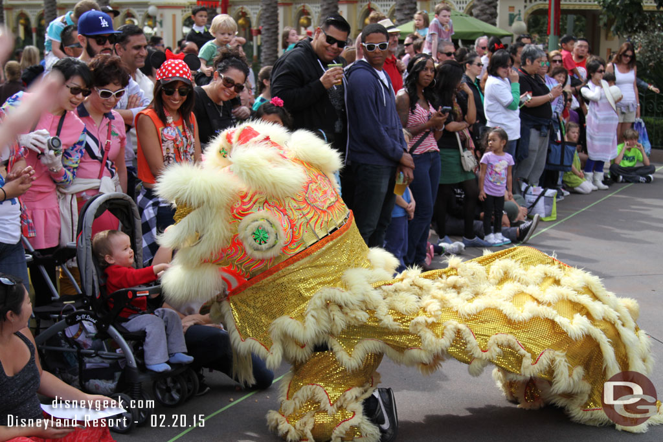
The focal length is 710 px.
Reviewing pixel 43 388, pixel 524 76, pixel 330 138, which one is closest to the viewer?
pixel 43 388

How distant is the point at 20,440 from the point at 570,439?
270cm

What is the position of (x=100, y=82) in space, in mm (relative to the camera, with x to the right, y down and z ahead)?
(-1613, -966, 4977)

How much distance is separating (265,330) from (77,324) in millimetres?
1130

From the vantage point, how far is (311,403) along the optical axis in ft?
12.3

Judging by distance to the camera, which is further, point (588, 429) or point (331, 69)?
point (331, 69)

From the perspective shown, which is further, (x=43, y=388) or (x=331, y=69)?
(x=331, y=69)

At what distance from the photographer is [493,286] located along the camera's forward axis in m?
4.04

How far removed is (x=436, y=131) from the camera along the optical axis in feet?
23.6

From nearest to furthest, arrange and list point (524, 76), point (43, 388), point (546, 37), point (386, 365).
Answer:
point (43, 388)
point (386, 365)
point (524, 76)
point (546, 37)

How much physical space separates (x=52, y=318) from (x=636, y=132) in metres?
10.3

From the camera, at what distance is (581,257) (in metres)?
7.71

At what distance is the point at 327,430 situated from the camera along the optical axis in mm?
3699

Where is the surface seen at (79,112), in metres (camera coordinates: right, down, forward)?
(-1.78, -0.77, 5.05)

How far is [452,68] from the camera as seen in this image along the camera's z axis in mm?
7234

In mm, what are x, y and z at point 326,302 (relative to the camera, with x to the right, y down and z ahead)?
(-26, 431, 3775)

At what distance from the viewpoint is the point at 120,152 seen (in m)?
5.29

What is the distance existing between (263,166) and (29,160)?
1.75m

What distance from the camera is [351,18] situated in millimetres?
33312

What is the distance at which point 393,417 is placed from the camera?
3.78 meters

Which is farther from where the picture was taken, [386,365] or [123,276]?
[386,365]

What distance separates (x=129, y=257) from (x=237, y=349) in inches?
36.8

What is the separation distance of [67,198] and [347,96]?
94.4 inches
